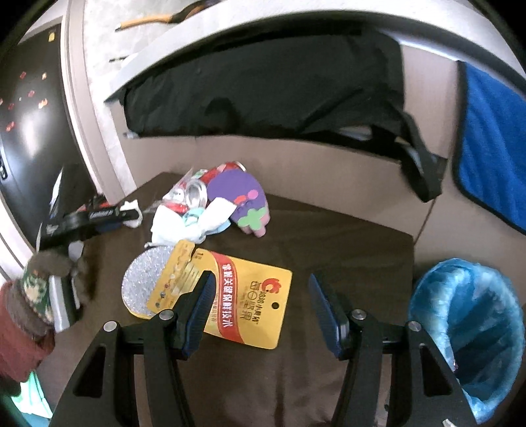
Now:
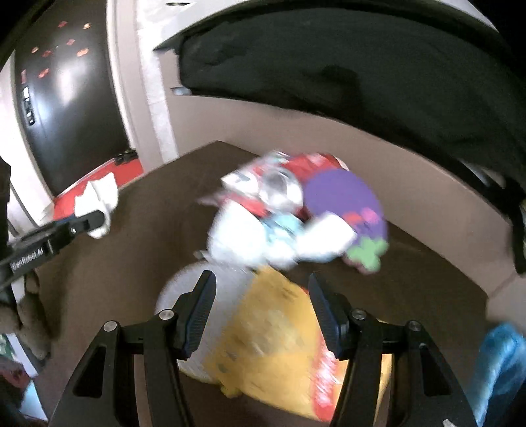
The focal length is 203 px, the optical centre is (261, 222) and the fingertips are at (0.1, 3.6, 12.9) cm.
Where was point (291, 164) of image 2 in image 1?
[205, 175]
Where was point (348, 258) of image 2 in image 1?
[241, 226]
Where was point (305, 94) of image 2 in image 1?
[206, 122]
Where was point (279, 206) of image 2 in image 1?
[197, 205]
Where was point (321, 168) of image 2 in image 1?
[224, 173]
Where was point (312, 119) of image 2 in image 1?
[219, 139]
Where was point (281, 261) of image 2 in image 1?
[196, 238]
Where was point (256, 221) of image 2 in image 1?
[178, 216]
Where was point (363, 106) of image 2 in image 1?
[242, 120]
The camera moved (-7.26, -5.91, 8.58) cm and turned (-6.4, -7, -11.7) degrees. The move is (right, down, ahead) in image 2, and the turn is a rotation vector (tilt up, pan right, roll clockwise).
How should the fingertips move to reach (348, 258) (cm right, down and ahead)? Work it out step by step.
Match in image 1: (241, 226)
Lens distortion: too large to triangulate
Depth ≈ 17.3 cm
Right of the camera ≈ 8.1 cm
Down from the camera ≈ 3.3 cm
Offset = (right, down, depth) − fingertips = (8.1, 3.3, 17.3) − (0.1, 3.6, 12.9) = (8.0, -0.3, 4.4) cm
Between the fingers? no
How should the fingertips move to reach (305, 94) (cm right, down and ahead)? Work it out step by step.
Match in image 1: (206, 122)
Lens distortion: too large to triangulate
Depth ≈ 21.2 cm
Right of the camera ≈ 5.5 cm
Down from the camera ≈ -16.1 cm
Offset = (right, down, depth) − fingertips = (5.5, -16.1, 21.2) − (0.1, 3.6, 12.9) = (5.4, -19.7, 8.3) cm
Between the fingers? no
